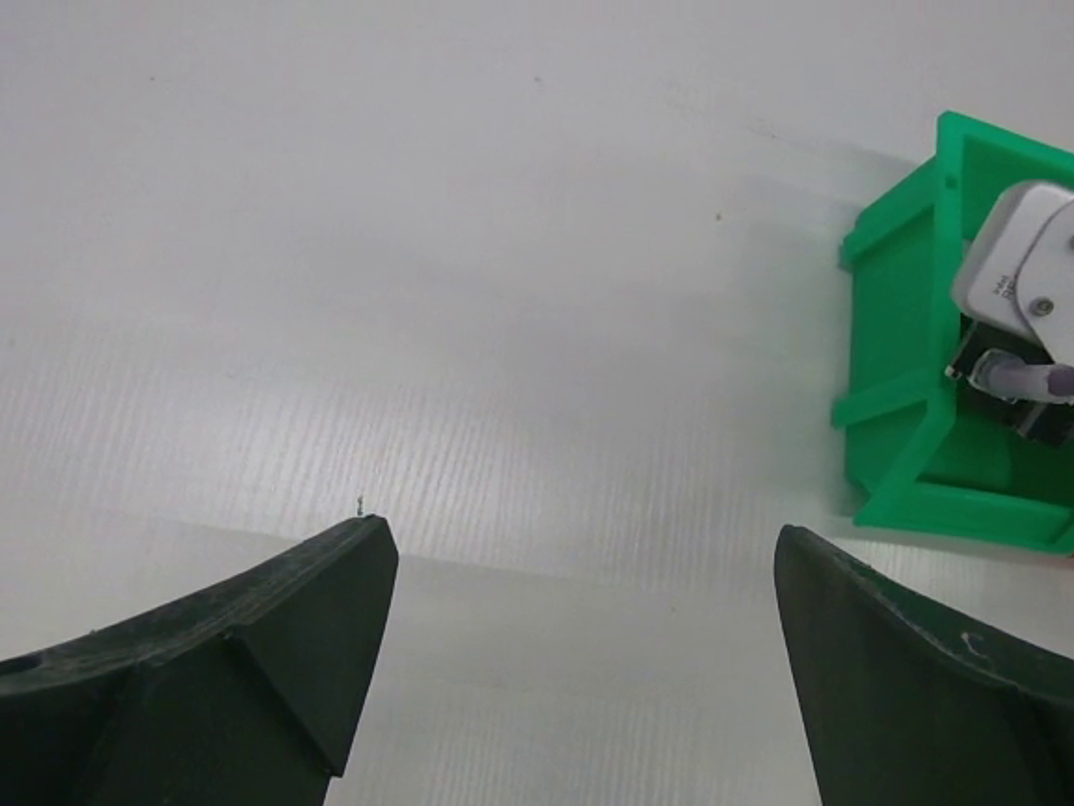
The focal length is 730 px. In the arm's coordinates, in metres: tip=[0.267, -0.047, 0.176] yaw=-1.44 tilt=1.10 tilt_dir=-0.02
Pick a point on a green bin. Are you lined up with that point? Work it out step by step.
Green bin: at (924, 447)
Going straight down, the gripper lands at: (489, 563)
Offset right in the picture ~ 0.170 m
Offset up in the picture ~ 0.047 m
Picture right, in the arm's axes = (cos(yaw), sin(yaw)) = (cos(-1.44), sin(-1.44)) = (0.130, -0.991)
Picture up, in the arm's axes = (-sin(yaw), cos(yaw)) = (0.991, 0.130)
Move = offset right * picture right + offset up * picture up = 0.170 * (0.130, -0.991) + 0.047 * (0.991, 0.130) = (0.069, -0.162) m
Target = tip + move = (0.267, -0.047) + (0.069, -0.162) = (0.336, -0.209) m
Length of the move = sqrt(0.069**2 + (-0.162)**2) = 0.176 m
Lined up (within 0.02 m)? 0.176 >= 0.02, so no
